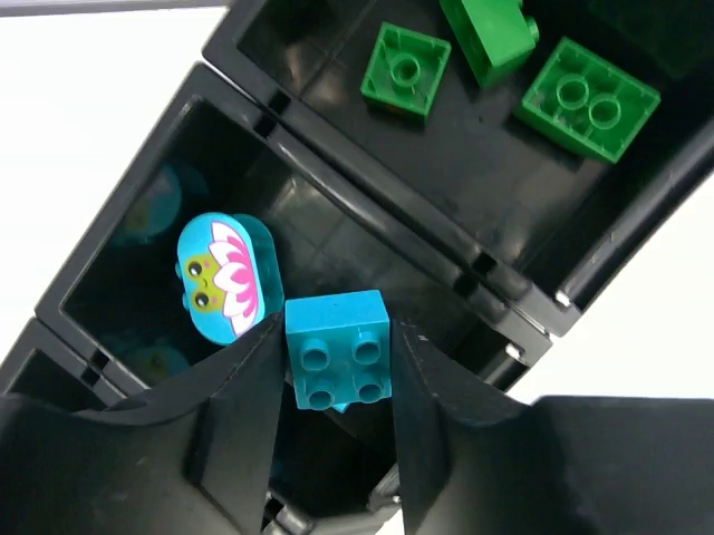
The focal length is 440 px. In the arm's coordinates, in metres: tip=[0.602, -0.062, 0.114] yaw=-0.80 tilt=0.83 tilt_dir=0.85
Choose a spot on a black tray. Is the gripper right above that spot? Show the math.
Black tray: at (521, 211)
Where the gripper would land: (336, 324)
Error right in the image ≈ 0.081 m
Error up in the image ≈ 0.045 m
Image right, in the arm's axes = (cos(yaw), sin(yaw)) = (cos(-0.80), sin(-0.80)) = (0.697, -0.717)
Image up, in the arm's axes = (-sin(yaw), cos(yaw)) = (0.717, 0.697)
Move = error right × image right + error up × image up = 0.081 × (0.697, -0.717) + 0.045 × (0.717, 0.697) = (0.089, -0.027) m
Target = tip + move = (0.602, -0.062) + (0.089, -0.027) = (0.691, -0.089) m
Distance to move = √(0.089² + (-0.027)²) = 0.093 m
Lined up (within 0.02 m)? 0.093 ≥ 0.02, so no
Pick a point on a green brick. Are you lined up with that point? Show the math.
Green brick: at (584, 103)
Where the gripper would land: (336, 324)
Error right in the image ≈ 0.100 m
Error up in the image ≈ 0.088 m
Image right, in the arm's axes = (cos(yaw), sin(yaw)) = (cos(-0.80), sin(-0.80)) = (0.697, -0.717)
Image up, in the arm's axes = (-sin(yaw), cos(yaw)) = (0.717, 0.697)
Move = error right × image right + error up × image up = 0.100 × (0.697, -0.717) + 0.088 × (0.717, 0.697) = (0.133, -0.010) m
Target = tip + move = (0.602, -0.062) + (0.133, -0.010) = (0.735, -0.072) m
Distance to move = √(0.133² + (-0.010)²) = 0.133 m
Lined up (within 0.02 m)? 0.133 ≥ 0.02, so no
